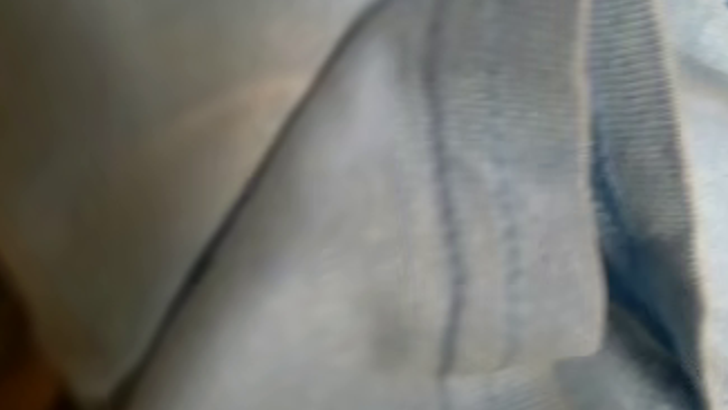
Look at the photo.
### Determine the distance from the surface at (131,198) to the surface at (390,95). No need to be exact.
3 centimetres

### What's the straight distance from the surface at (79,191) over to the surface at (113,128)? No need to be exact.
1 centimetre

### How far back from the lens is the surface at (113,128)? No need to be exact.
9 centimetres

